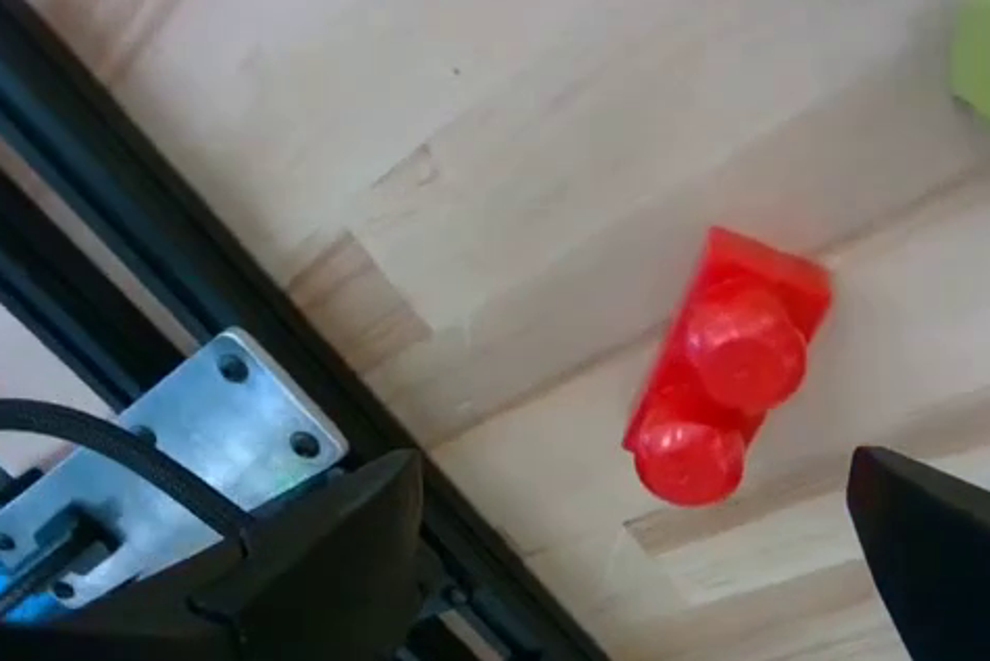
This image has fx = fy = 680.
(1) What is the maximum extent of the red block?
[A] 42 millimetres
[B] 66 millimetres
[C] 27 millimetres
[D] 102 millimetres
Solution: B
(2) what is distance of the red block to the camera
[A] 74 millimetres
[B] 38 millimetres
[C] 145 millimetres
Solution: C
